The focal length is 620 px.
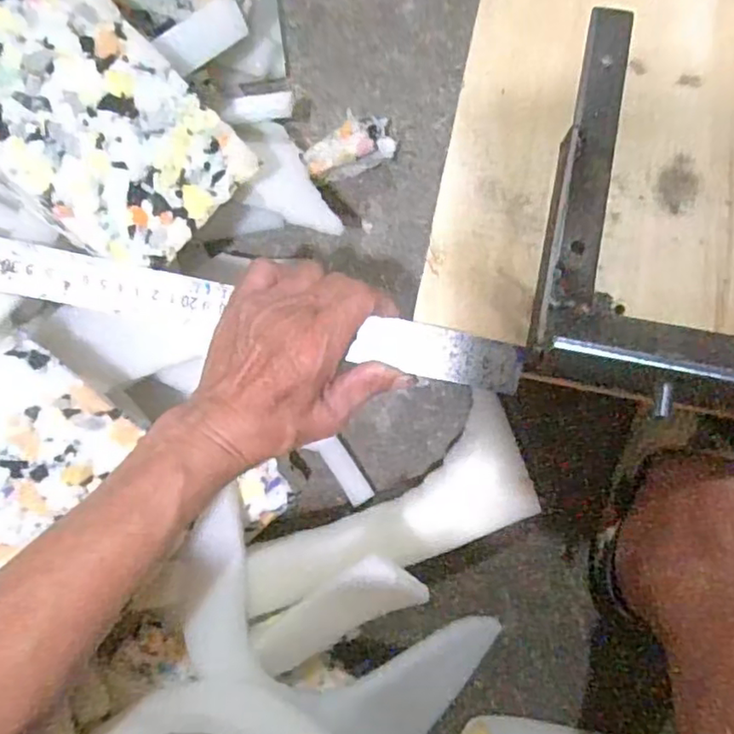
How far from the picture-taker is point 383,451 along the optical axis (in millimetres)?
472

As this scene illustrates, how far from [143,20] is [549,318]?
328 mm

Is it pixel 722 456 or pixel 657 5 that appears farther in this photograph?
pixel 657 5

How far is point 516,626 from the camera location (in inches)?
18.24

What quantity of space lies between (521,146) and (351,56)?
0.584 feet

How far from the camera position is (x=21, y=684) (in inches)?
9.78

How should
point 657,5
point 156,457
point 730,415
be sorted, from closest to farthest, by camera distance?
point 156,457 < point 730,415 < point 657,5

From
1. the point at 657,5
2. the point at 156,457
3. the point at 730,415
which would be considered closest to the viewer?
the point at 156,457

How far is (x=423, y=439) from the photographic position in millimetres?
468

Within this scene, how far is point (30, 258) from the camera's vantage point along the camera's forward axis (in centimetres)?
35.5

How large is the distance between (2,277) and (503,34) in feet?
1.127

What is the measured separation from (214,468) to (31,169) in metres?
0.188

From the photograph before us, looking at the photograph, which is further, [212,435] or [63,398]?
[63,398]

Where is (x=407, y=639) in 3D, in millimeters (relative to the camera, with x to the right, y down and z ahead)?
(30, 202, 457)

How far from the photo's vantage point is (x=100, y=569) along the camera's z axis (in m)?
0.280

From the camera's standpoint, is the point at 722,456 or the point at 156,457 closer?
the point at 156,457

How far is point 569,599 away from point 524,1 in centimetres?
41.9

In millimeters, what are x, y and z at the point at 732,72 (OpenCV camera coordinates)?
(228, -184, 386)

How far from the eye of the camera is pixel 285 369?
324 millimetres

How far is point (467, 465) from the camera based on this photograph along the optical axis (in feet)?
1.404

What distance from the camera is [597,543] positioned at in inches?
17.47

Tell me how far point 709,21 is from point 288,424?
0.368 m

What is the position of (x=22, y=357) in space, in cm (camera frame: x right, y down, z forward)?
(-20.8, -0.6, 37.3)
